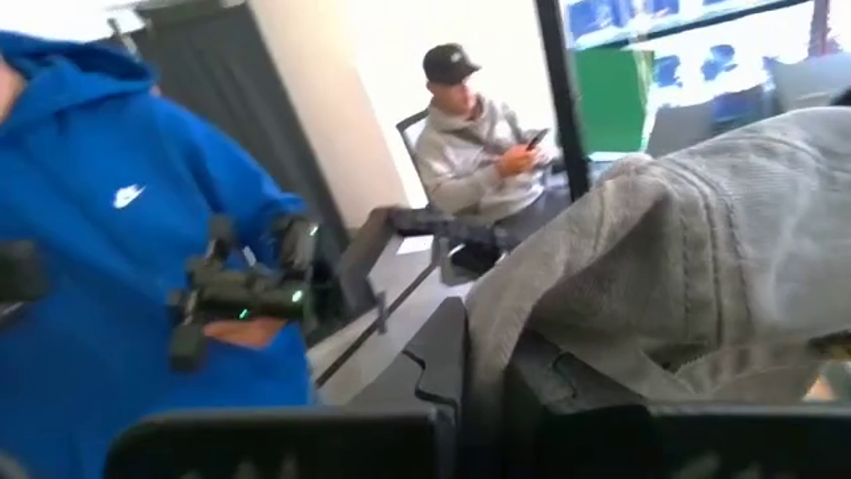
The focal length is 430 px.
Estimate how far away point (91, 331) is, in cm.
55.7
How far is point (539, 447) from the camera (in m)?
0.06
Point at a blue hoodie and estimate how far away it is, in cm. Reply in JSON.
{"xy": [99, 139], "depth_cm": 59.5}
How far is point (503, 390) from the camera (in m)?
0.08
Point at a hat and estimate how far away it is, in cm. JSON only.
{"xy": [447, 65], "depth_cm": 161.2}
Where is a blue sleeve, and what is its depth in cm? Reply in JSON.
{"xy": [243, 193], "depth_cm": 71.3}
